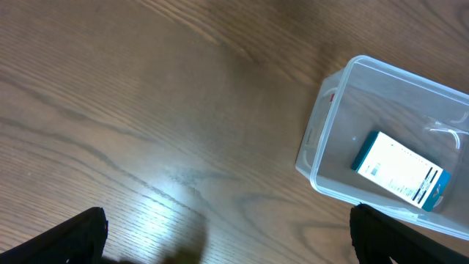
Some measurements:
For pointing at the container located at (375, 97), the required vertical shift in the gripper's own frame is down.
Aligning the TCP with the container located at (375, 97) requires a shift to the right.
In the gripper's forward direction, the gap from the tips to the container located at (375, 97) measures 322 millimeters.
